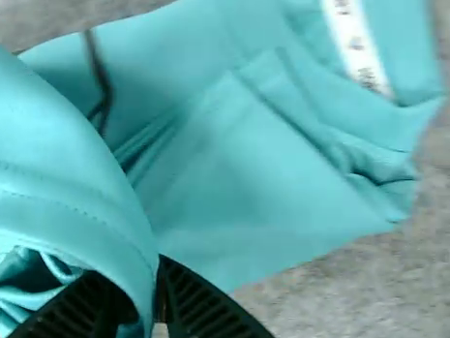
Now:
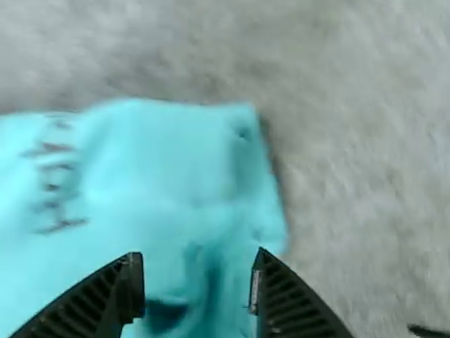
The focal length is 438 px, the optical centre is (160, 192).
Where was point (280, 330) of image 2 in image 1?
on the gripper
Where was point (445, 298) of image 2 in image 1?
out of view
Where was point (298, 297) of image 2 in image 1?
on the gripper
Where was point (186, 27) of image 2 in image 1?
out of view
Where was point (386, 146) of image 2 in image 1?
out of view
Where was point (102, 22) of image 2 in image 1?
out of view
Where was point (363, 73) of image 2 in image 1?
out of view
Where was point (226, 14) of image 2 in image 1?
out of view
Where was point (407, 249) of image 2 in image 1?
out of view
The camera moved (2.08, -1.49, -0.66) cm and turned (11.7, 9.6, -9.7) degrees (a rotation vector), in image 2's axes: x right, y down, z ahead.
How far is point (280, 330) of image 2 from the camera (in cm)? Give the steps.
Same point in image 1: it moves with the camera, so can't triangulate
Depth by eye ≈ 9.4 cm
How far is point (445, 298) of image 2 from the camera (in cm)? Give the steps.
Same point in image 1: out of view, so can't triangulate
Depth by eye ≈ 22.2 cm
